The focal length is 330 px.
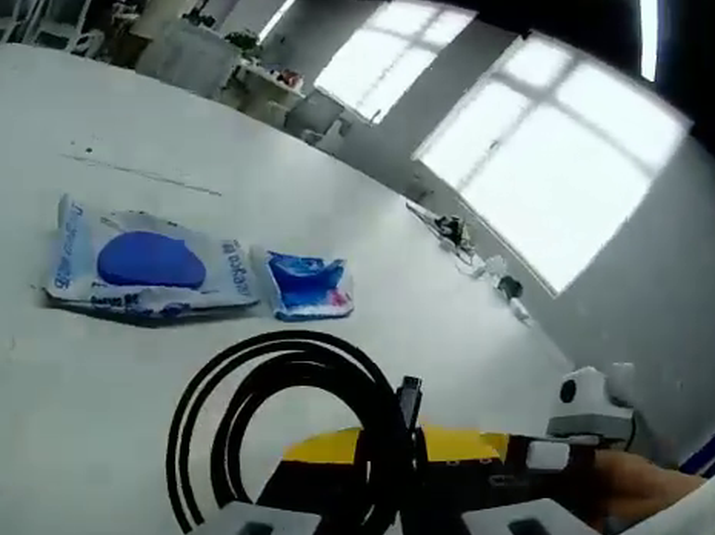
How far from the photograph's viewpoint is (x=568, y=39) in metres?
1.92

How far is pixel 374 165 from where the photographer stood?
3.11 m

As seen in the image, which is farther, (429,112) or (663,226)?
(429,112)

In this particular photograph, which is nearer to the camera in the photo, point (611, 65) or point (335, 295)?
point (335, 295)

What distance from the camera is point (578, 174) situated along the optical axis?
189.8 centimetres

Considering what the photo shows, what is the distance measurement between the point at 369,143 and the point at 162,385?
330.9 centimetres

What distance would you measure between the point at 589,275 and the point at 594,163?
84.8cm

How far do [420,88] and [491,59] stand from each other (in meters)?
0.79

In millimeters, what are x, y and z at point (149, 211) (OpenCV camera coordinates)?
(-245, -68, 321)

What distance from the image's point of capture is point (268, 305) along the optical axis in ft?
1.12

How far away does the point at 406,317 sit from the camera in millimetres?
544

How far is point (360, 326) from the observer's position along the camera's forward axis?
1.413ft

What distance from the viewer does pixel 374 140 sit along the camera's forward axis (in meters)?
3.17

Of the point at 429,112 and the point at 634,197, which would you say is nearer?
the point at 634,197

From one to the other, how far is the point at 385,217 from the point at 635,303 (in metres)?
1.84

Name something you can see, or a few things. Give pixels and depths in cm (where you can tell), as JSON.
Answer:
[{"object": "coiled cable", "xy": [282, 420]}, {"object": "desk", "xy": [74, 382]}, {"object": "packets", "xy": [143, 259], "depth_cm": 24.5}]

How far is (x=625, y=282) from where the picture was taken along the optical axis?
5.273ft

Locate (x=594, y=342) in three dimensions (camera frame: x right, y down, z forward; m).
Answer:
(1.562, 0.482, 1.692)
